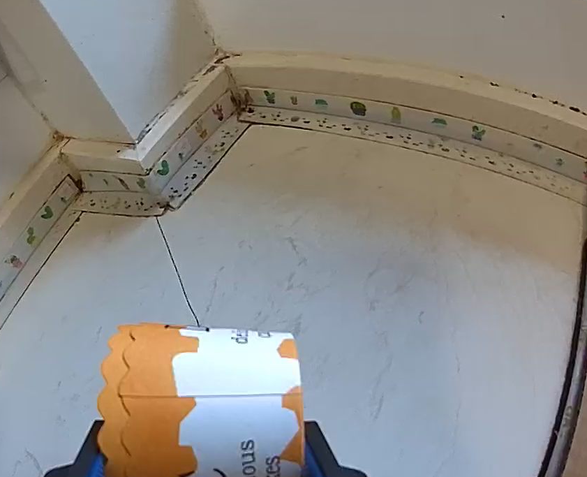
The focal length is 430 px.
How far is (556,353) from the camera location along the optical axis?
169mm

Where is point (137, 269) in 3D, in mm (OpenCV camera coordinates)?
(-93, 17, 244)

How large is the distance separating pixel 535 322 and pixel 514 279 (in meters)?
0.025

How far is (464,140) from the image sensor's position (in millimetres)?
252

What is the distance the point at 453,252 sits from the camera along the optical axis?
0.692 feet

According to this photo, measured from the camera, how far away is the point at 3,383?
0.694 ft

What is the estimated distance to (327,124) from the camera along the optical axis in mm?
286

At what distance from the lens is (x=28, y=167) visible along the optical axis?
27.1 cm

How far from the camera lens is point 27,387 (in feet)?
0.677

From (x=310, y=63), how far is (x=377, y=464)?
23.6cm

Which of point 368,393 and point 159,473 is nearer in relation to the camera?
point 159,473

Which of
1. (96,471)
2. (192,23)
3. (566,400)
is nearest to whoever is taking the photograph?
(96,471)

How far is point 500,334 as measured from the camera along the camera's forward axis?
0.180 metres

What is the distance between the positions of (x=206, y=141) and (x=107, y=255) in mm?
103

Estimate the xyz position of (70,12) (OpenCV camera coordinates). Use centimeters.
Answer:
(-11.0, -12.9, 18.5)

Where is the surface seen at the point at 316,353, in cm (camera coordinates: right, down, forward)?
(1.1, 5.2, 19.2)

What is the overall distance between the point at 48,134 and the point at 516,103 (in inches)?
12.49

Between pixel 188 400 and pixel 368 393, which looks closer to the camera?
pixel 188 400

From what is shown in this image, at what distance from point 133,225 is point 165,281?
5.7 cm

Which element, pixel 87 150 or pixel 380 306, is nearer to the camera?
pixel 380 306

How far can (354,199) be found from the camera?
0.799 feet

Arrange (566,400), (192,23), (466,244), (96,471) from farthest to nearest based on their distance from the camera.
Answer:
1. (192,23)
2. (466,244)
3. (566,400)
4. (96,471)

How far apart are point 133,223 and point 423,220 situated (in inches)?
7.10
